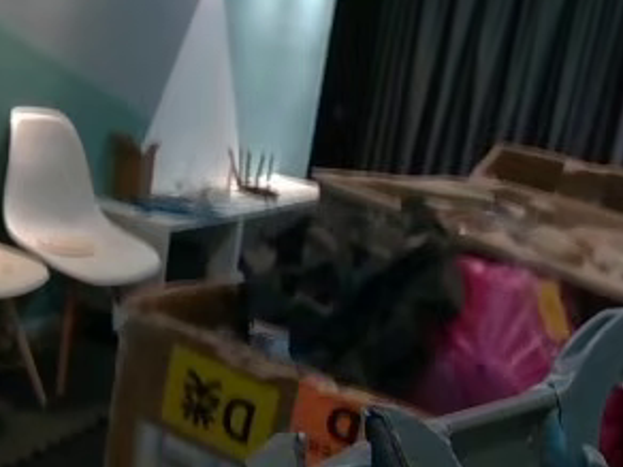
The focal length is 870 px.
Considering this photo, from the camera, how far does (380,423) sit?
0.340 feet

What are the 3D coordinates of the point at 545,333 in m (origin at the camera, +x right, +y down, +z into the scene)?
(0.124, 0.054, 0.464)

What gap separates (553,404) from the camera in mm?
138

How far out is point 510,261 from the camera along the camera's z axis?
0.491m

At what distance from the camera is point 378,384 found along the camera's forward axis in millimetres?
451

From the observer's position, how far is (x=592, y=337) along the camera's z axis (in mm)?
146

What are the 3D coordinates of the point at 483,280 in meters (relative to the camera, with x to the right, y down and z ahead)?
(0.092, 0.026, 0.471)

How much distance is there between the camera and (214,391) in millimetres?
472

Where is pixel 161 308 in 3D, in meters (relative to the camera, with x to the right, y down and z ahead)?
(-0.094, 0.046, 0.528)

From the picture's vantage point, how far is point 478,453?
0.412 ft

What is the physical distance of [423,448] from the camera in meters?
0.094

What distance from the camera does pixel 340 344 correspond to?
0.462 meters
